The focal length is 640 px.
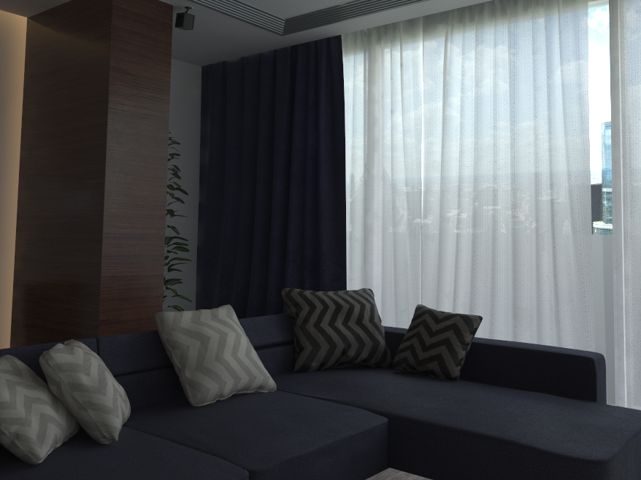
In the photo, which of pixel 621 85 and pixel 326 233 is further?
pixel 326 233

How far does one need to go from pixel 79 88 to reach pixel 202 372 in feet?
7.11

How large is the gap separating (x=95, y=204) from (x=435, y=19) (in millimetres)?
2554

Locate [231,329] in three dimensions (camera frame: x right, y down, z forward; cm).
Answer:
(-41, 41, 304)

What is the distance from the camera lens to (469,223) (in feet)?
13.9

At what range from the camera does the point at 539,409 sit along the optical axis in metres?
2.83

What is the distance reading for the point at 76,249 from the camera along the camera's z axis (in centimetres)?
396

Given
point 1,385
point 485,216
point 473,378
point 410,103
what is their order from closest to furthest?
point 1,385
point 473,378
point 485,216
point 410,103

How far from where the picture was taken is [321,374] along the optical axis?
3.43 m

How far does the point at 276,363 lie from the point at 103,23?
228cm

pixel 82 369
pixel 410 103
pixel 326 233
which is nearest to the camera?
pixel 82 369

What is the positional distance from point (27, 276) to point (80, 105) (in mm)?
1228

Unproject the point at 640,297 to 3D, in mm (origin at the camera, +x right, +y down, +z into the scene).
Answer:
(1737, 312, 3544)

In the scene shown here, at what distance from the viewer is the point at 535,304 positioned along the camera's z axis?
3927mm

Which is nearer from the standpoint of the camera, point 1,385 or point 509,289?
point 1,385

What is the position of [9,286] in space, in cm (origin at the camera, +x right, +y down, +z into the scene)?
(-218, 32, 455)

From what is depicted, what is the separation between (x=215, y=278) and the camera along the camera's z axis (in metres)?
5.60

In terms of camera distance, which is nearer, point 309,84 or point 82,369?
point 82,369

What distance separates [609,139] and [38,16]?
3.81 metres

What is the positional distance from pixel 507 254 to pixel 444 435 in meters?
1.72

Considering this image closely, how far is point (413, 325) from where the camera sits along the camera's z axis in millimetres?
3608

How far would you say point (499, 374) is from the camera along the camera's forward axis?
3386 millimetres

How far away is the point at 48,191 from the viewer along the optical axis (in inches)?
165
